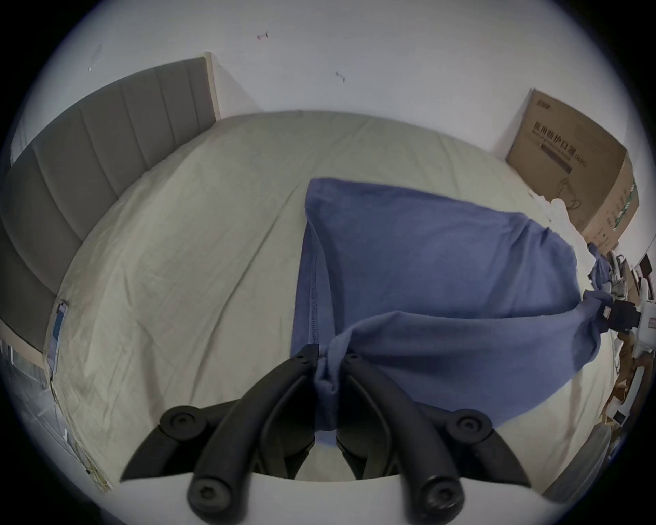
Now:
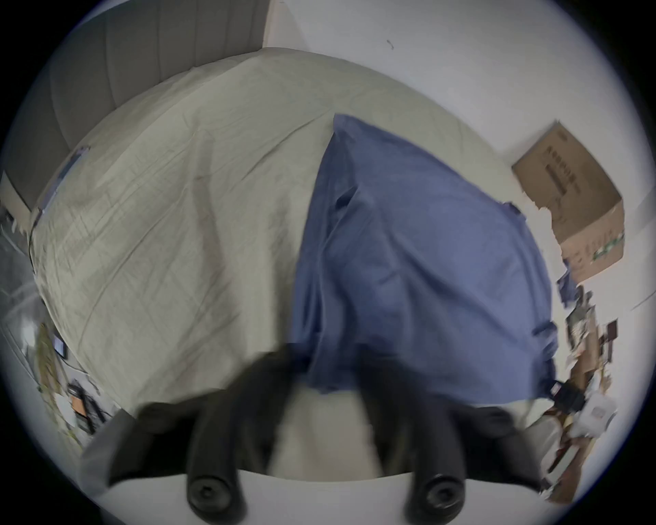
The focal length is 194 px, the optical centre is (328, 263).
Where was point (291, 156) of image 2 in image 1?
[226, 362]
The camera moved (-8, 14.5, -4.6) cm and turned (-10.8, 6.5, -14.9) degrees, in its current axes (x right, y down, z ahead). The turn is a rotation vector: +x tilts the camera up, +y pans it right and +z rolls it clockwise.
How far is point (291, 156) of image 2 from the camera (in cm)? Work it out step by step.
In image 1: (226, 362)
Lens distortion: too large to triangulate
Depth by eye: about 18.4 cm
